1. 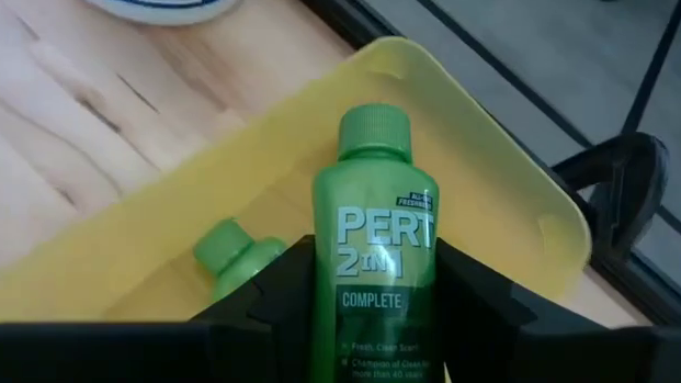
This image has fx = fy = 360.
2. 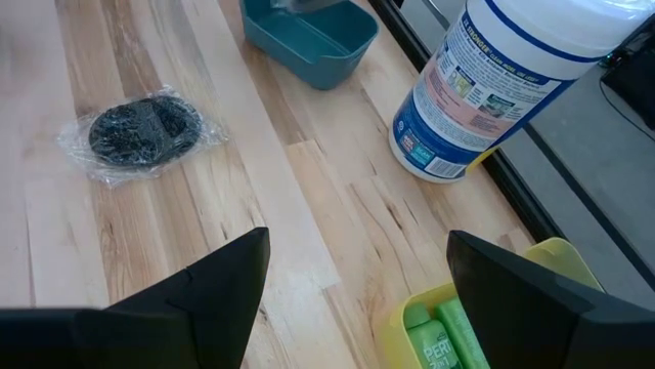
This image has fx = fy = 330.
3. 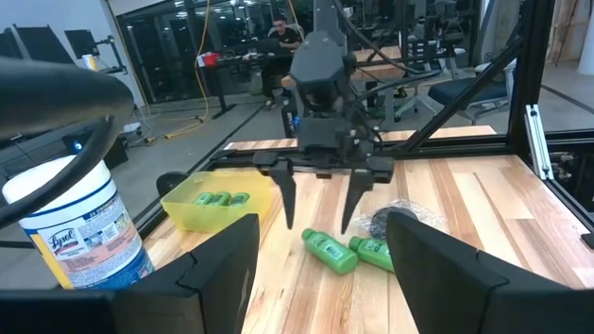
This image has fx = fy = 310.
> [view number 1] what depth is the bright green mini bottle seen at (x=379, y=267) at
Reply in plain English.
Measured from the camera, the bright green mini bottle seen at (x=379, y=267) is 8.3 centimetres away.
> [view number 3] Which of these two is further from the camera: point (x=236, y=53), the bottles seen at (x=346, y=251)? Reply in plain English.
Of point (x=236, y=53) and the bottles seen at (x=346, y=251), the one farther from the camera is point (x=236, y=53).
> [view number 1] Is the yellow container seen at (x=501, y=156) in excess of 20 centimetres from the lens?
No
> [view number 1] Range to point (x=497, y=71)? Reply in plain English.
The distance between the lens and point (x=497, y=71) is 165.0 centimetres.
